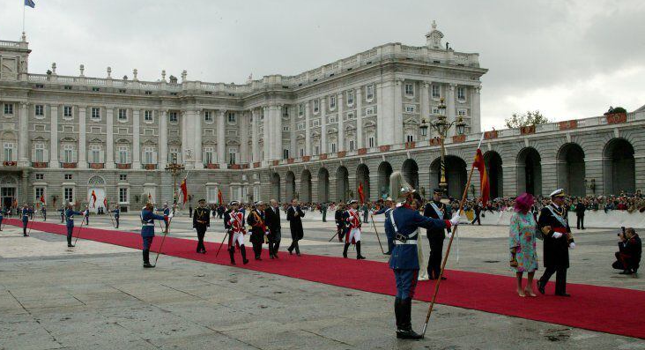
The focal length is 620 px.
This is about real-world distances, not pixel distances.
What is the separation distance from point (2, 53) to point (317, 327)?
255ft

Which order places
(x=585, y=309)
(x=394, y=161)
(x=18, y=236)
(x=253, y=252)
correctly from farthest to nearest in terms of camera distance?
1. (x=394, y=161)
2. (x=18, y=236)
3. (x=253, y=252)
4. (x=585, y=309)

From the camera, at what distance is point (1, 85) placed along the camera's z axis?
72921mm

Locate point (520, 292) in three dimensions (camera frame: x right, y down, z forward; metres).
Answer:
(3.46, 2.06, 11.28)

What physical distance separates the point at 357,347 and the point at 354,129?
62.0 meters

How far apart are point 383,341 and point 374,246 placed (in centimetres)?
1488

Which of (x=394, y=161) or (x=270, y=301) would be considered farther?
(x=394, y=161)

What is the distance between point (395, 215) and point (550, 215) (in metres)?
3.96

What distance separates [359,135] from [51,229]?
38077 mm

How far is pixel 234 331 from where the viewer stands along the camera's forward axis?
8.50 metres

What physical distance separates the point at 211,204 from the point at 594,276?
6636 centimetres

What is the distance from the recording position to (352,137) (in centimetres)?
6968

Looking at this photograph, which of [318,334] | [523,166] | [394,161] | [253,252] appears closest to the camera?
[318,334]

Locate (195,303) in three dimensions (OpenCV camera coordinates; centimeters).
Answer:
(-220, 222, 1072)

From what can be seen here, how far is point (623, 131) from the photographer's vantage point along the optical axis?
43.8m

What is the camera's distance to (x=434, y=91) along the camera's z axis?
67.7 metres

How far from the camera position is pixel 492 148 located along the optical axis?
5273 cm

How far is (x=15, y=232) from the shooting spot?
34.3 metres

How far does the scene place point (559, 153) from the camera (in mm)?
48109

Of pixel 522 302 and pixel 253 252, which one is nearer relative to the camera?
pixel 522 302

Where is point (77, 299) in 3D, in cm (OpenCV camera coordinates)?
(-443, 225, 1106)

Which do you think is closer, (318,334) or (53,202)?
(318,334)

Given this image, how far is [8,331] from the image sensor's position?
27.4ft
